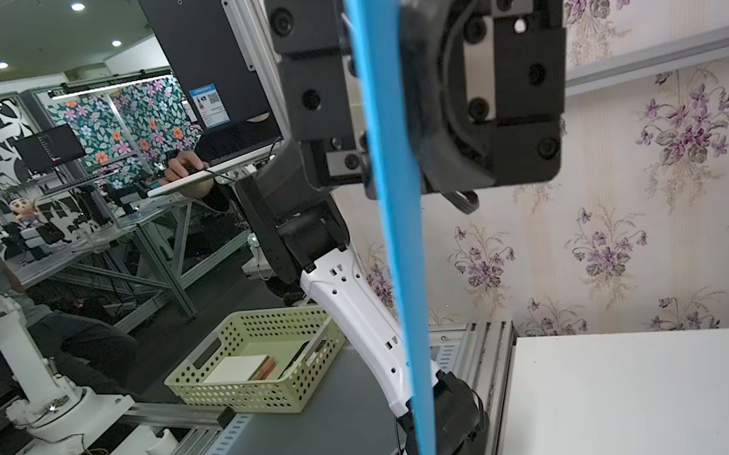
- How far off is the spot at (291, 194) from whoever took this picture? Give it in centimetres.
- The spot at (291, 194) sits about 41.4 centimetres away.
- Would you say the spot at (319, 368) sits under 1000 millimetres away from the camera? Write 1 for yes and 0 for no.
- 1
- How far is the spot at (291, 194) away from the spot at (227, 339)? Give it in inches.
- They're about 25.3 inches apart.
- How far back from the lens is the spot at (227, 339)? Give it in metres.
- About 0.950 metres from the camera.
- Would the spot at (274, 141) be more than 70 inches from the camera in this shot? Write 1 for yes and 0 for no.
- 0
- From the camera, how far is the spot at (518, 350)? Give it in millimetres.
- Around 651 millimetres.
